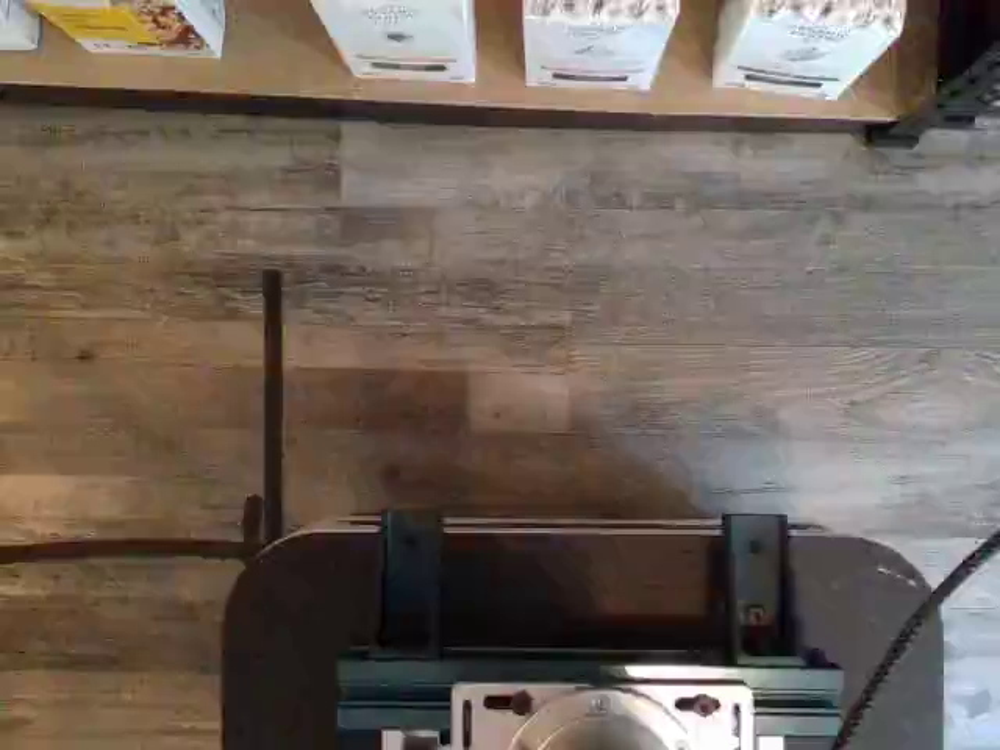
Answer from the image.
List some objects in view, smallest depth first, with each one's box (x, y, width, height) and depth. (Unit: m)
1. white box: [714, 0, 191, 100]; 0.778 m
2. white box: [523, 0, 157, 91]; 0.785 m
3. white box: [312, 0, 165, 83]; 0.812 m

